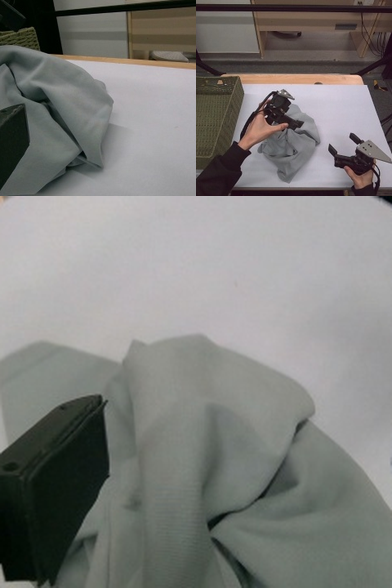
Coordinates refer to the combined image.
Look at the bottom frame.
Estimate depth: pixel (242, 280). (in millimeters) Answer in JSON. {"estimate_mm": 319}
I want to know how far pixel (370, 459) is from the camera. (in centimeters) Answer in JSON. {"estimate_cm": 26.1}
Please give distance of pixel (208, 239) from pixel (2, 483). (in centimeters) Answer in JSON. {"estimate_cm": 32.0}
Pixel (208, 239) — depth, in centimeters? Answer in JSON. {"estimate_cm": 33.5}
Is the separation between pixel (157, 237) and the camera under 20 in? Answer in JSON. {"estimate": true}
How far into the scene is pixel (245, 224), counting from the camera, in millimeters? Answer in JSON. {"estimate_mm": 347}
